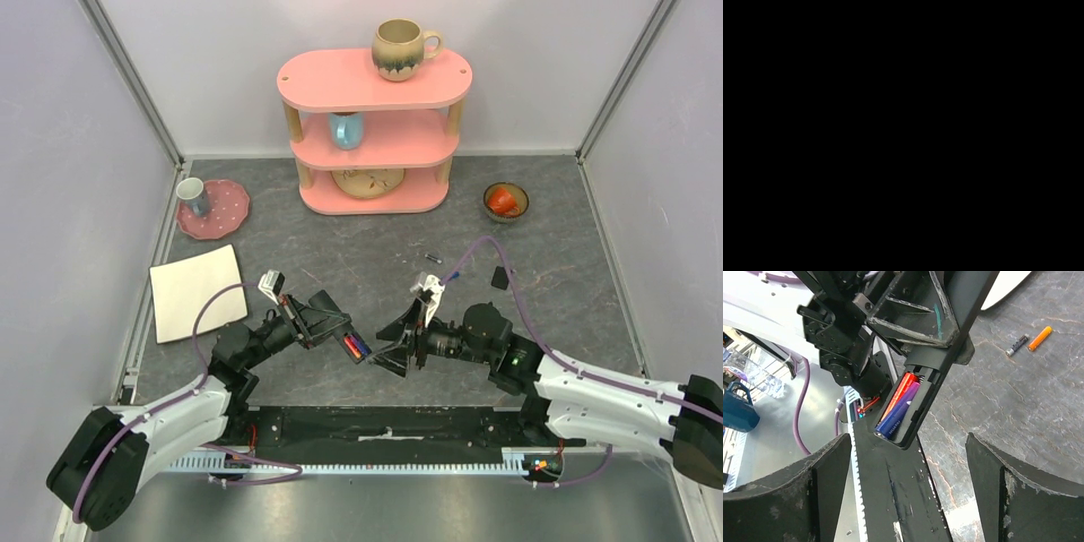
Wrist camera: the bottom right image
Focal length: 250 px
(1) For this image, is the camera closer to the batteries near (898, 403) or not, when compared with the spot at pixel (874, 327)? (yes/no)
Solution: Yes.
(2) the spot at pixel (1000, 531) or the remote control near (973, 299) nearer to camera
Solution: The spot at pixel (1000, 531).
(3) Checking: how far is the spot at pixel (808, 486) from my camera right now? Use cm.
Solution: 8.9 centimeters.
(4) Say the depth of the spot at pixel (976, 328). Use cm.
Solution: 45.1 centimeters.
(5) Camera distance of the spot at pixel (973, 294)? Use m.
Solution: 0.172 meters.
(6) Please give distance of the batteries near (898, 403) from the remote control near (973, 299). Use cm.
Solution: 8.8 centimeters.
